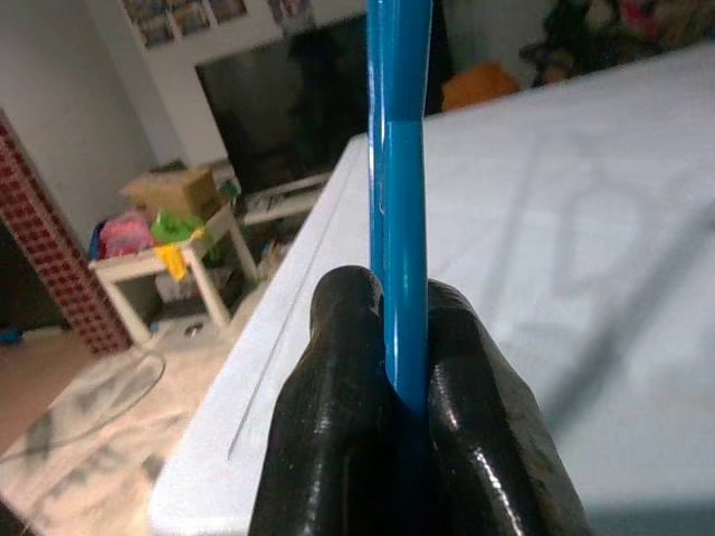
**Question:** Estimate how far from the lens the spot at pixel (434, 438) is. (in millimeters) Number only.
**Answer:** 61

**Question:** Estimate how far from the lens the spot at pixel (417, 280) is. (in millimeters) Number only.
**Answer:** 66

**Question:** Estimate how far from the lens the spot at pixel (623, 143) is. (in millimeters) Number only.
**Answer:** 371

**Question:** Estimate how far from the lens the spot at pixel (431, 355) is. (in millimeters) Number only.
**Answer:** 66

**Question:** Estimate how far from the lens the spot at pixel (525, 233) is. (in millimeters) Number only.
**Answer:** 261

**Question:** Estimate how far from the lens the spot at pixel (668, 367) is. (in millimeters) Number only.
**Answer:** 150

